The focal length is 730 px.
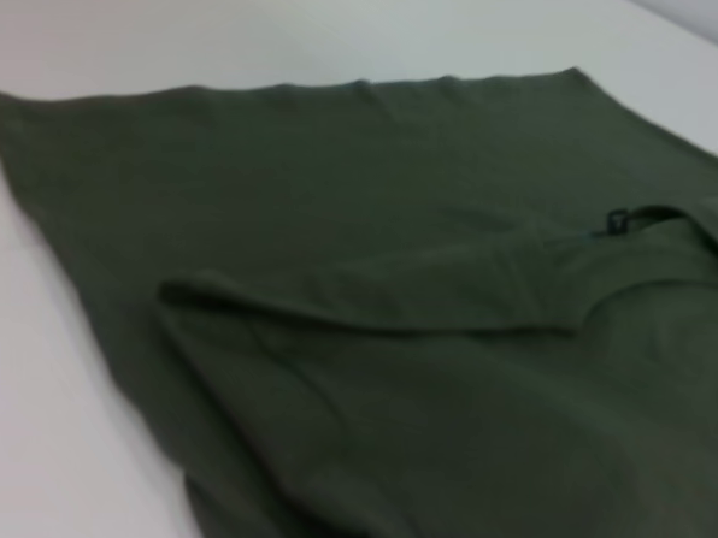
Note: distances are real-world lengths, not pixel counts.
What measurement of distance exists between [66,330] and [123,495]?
0.084 meters

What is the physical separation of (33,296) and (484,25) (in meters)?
0.602

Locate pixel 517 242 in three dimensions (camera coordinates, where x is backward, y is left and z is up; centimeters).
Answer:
(-43.4, -9.3, 1.6)

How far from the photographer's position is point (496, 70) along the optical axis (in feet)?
2.218

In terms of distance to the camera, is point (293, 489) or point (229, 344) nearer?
point (293, 489)

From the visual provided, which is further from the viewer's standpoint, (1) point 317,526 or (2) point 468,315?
(2) point 468,315

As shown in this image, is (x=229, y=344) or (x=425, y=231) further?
(x=425, y=231)

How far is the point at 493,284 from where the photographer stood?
0.394 m

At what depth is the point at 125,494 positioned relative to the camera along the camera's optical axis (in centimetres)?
24.6

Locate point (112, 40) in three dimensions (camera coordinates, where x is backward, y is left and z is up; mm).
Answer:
(-540, 181, 169)

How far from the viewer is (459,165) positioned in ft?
1.645

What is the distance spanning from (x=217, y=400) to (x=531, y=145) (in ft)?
1.173

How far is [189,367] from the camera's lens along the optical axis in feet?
0.970

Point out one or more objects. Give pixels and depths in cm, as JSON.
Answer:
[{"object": "label", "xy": [617, 222], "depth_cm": 48.3}, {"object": "shirt", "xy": [363, 371], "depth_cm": 31.7}]

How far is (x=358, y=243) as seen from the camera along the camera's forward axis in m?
0.396

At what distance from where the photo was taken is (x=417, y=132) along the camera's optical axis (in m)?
0.528

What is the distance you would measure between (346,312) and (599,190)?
0.252m

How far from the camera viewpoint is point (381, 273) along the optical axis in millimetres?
379
